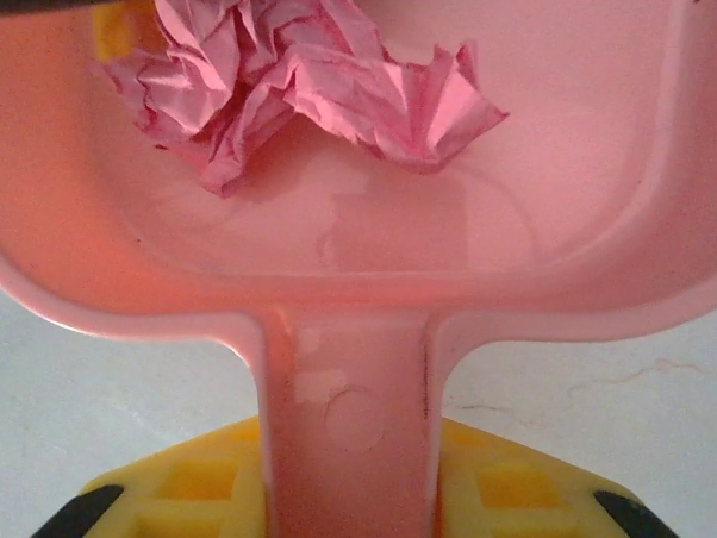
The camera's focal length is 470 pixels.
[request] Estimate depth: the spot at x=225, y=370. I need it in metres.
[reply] 0.159
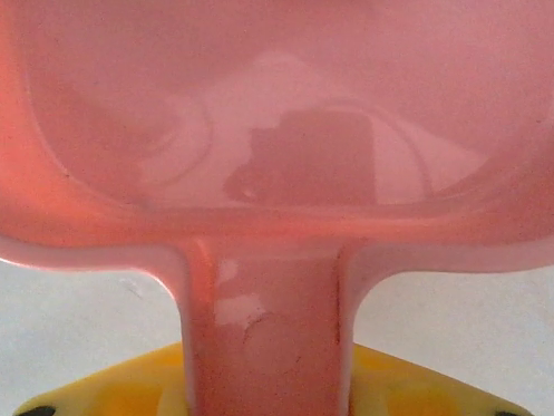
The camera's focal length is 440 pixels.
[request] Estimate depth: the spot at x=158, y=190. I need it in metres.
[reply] 0.102
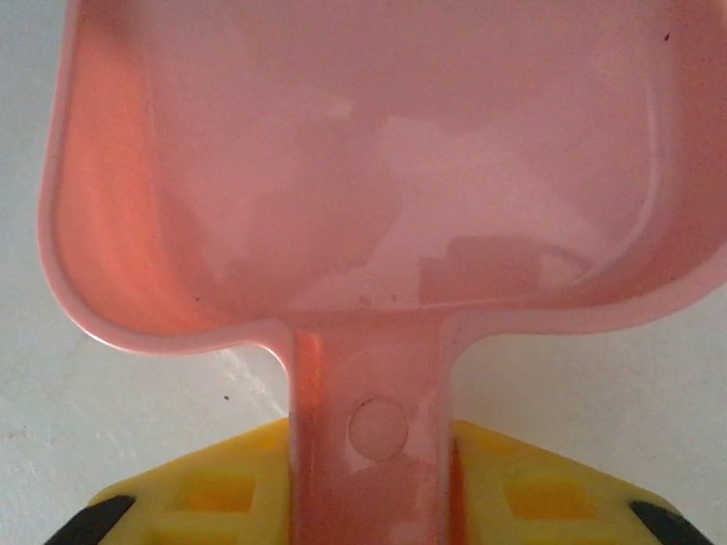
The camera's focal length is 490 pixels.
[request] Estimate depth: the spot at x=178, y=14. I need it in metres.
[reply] 0.134
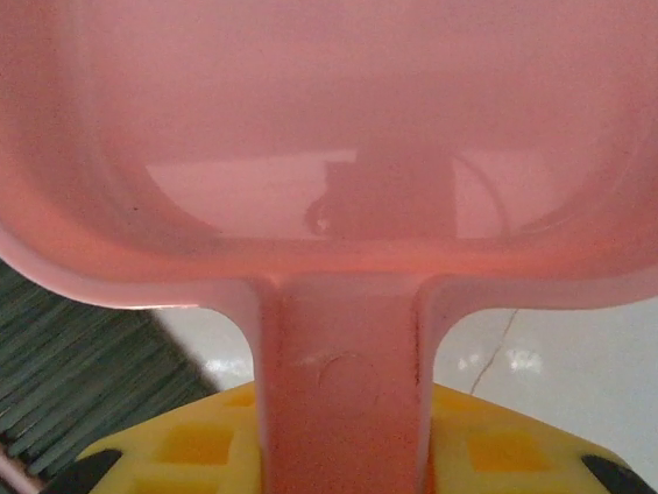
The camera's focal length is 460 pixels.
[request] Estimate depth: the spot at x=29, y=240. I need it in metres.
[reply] 0.077
